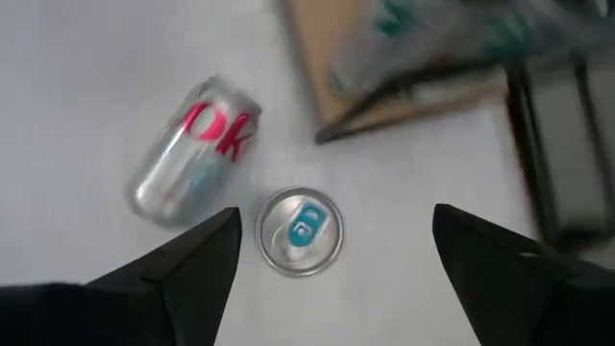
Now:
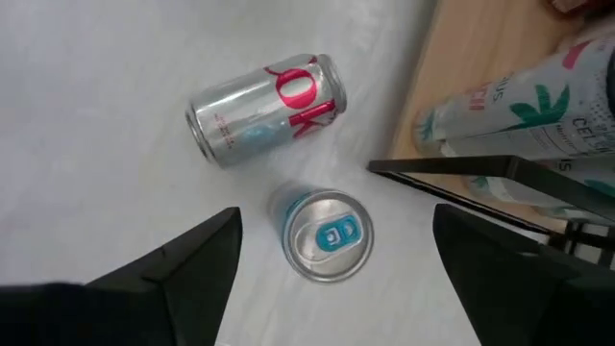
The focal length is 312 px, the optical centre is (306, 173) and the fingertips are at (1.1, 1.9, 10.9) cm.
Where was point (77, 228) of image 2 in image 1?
out of view
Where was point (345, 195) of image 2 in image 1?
[293, 189]
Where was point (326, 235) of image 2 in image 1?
[297, 231]
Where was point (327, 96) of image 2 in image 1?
[235, 111]
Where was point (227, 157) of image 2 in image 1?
[188, 213]
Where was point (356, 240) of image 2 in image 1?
[326, 218]
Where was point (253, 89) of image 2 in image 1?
[170, 148]
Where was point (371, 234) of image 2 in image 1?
[335, 209]
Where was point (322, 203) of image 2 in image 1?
[281, 205]
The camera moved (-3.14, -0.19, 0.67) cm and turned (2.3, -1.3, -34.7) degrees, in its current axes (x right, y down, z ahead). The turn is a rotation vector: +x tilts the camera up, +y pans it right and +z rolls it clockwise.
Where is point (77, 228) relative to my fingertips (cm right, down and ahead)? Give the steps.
Same point in image 1: out of view, so can't triangulate
Depth ≈ 26.3 cm
Right of the camera ≈ -19.6 cm
Down from the camera ≈ 4.7 cm
From the fingertips = (right, down, depth) − fingertips = (-19.6, 4.7, 26.3) − (1.1, 1.9, 10.9) = (-20.7, 2.8, 15.4) cm
Between the fingers? no
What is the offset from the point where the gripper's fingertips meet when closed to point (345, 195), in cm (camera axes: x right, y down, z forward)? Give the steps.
Same point in image 1: (293, 189)
Lens distortion: small
Without the rotation = (293, 189) rotated by (-2.3, 1.3, 34.7) degrees = (289, 193)
Shift in x = 289 − 345 = -56 px
Pixels from centre = 289 − 306 = -17 px
Depth = (focal length × move right − pixels from centre × move ahead) ÷ shift = (312 × (-3.14) − (-17) × 0.67) ÷ (-56) = (-979.68 − (-11.39)) ÷ (-56) = -968.29 ÷ (-56) = 17.3 cm
Right of the camera = (x − centre x) × depth ÷ focal length = (345 − 306) × 17.3 ÷ 312 = 2.2 cm
Down from the camera = (y − centre y) × depth ÷ focal length = (195 − 173) × 17.3 ÷ 312 = 1.2 cm
From the fingertips = (right, down, depth) − fingertips = (2.2, 1.2, 17.3) − (1.1, 1.9, 10.9) = (1.1, -0.7, 6.4) cm
Between the fingers? no
